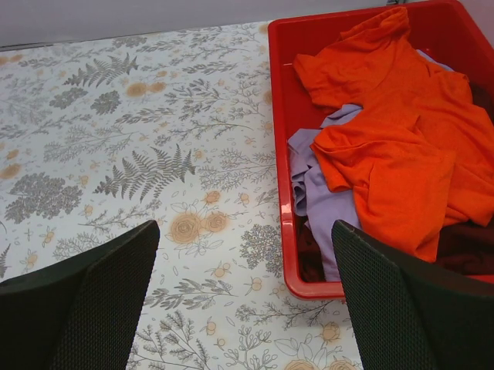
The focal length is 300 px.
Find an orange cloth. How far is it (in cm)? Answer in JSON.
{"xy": [414, 156], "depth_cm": 32.1}
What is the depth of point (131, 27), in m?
0.69
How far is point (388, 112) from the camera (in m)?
0.37
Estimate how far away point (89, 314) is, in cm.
8.5
